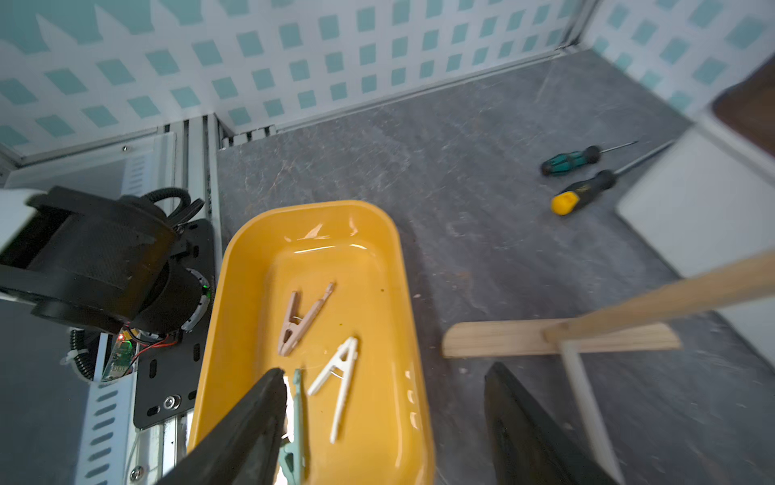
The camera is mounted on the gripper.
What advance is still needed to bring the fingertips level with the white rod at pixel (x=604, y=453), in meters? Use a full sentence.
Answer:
The remaining forward travel before the fingers are even with the white rod at pixel (x=604, y=453) is 0.058 meters.
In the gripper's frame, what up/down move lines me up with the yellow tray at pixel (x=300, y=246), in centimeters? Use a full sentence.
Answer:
In the gripper frame, the vertical correction needed to align with the yellow tray at pixel (x=300, y=246) is 6.4 centimeters down.
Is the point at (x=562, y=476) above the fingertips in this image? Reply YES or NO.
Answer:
NO.
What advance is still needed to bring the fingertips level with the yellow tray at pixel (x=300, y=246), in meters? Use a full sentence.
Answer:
The remaining forward travel before the fingers are even with the yellow tray at pixel (x=300, y=246) is 0.213 meters.
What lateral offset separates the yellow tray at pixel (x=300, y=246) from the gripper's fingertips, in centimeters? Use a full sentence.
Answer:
Measured sideways from the fingers, the position of the yellow tray at pixel (x=300, y=246) is 9.7 centimeters to the left.
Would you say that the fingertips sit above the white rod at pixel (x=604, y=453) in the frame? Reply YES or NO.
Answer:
YES.
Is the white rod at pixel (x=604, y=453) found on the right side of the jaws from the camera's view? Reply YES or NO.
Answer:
YES
